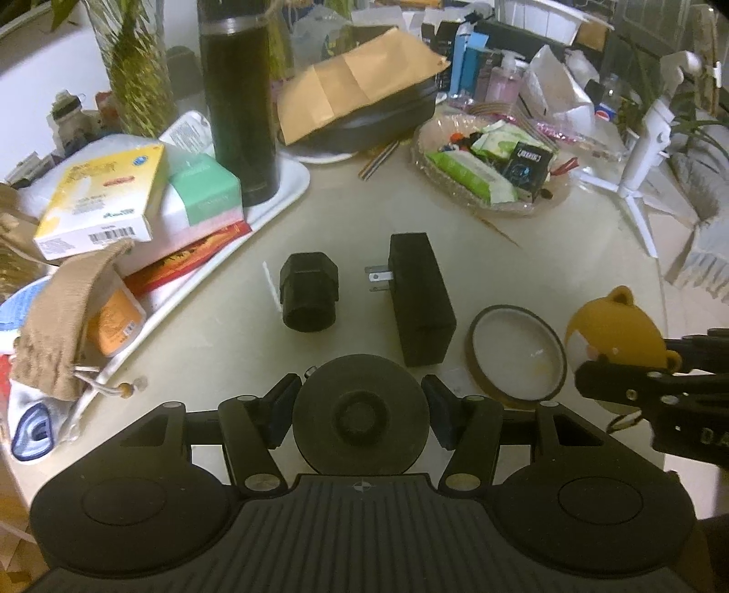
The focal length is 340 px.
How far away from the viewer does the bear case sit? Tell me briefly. Roughly 0.132 m from the viewpoint.
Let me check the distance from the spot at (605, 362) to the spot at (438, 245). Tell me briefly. Estimated: 0.210 m.
